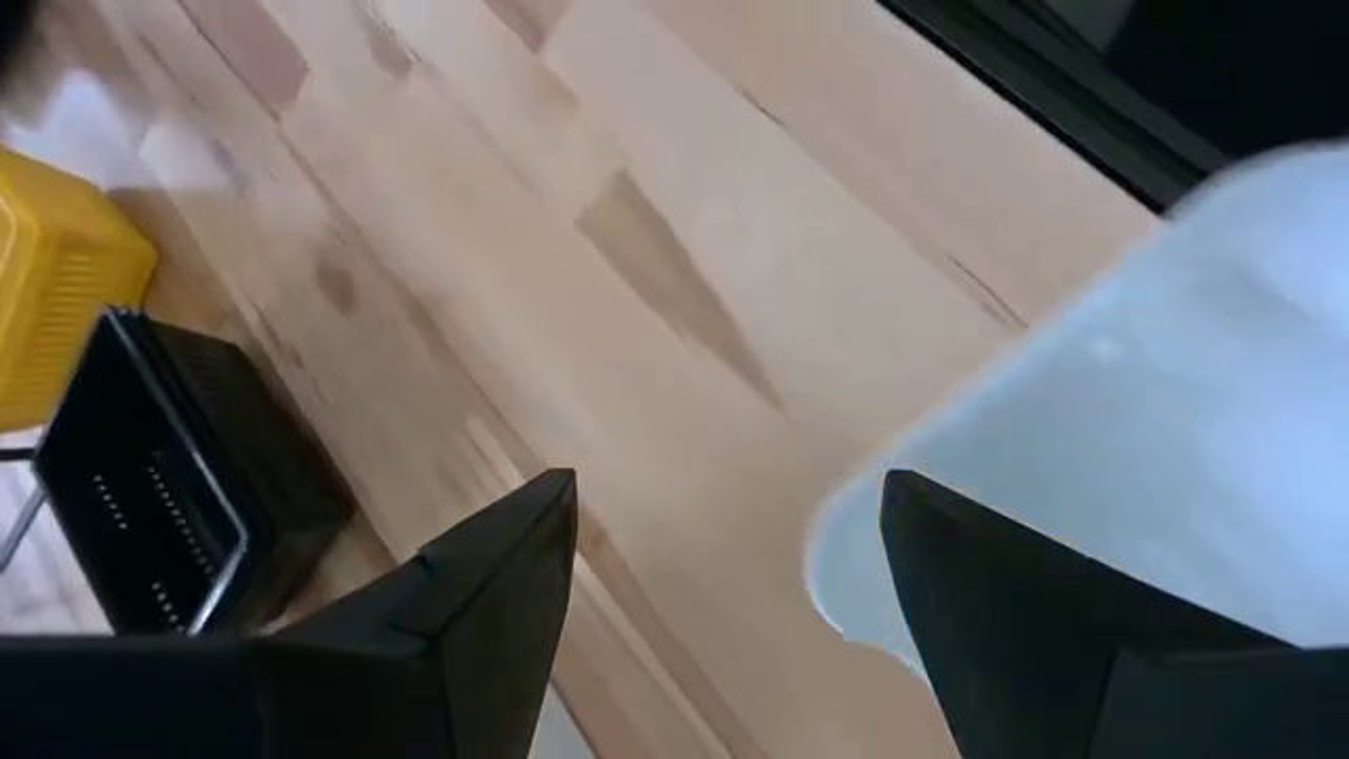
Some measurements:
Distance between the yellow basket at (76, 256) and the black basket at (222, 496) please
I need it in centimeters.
19.8 centimeters
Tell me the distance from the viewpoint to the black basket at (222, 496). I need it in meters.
0.290 meters
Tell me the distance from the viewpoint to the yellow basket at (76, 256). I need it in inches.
14.6 inches
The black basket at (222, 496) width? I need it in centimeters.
15.6 centimeters
